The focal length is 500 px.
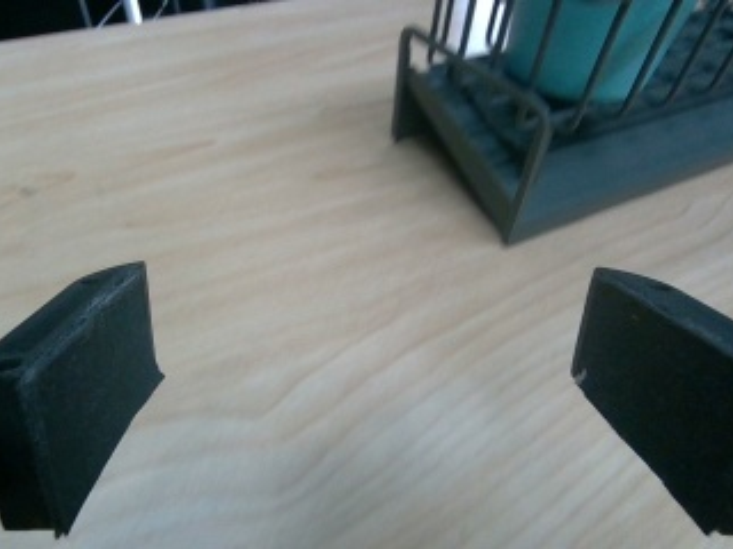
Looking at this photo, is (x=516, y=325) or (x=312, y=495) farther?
(x=516, y=325)

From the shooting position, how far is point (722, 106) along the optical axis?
27.7 cm

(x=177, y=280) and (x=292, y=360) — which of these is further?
(x=177, y=280)

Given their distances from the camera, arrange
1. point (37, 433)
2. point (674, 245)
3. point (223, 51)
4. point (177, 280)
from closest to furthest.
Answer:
point (37, 433)
point (177, 280)
point (674, 245)
point (223, 51)

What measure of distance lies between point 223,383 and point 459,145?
14.5 cm

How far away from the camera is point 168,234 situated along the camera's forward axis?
0.208 meters

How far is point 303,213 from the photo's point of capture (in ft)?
0.733

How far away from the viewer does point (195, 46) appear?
34.5 centimetres

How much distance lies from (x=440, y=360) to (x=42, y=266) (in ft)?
0.526

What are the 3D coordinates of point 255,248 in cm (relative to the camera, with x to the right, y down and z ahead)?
(-4.7, -1.1, 20.5)

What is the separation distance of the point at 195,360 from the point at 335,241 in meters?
0.078

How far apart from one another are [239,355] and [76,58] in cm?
28.4

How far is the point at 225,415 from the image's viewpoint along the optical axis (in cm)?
15.2

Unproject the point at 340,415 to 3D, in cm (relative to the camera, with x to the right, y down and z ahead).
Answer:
(-0.9, 4.4, 15.6)

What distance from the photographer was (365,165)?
0.829ft

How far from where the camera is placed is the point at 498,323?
0.616 ft

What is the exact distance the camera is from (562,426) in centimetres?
16.0
